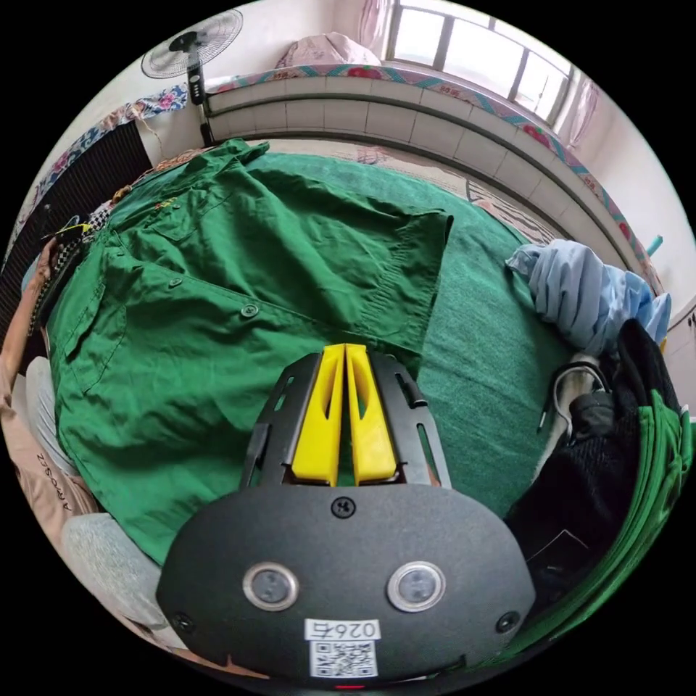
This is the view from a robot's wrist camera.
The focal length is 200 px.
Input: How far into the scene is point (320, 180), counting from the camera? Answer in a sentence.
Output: In this image, the depth of point (320, 180) is roughly 344 millimeters.
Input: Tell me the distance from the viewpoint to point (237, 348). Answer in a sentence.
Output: From where the picture was taken, point (237, 348) is about 209 millimeters away.
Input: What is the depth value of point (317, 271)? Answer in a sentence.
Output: The photo places point (317, 271) at a depth of 239 millimeters.
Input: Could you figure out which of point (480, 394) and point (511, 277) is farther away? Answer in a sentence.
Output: Of point (480, 394) and point (511, 277), the one farther from the camera is point (511, 277).
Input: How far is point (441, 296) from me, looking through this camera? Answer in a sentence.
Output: As far as I can tell, point (441, 296) is 268 millimeters from the camera.
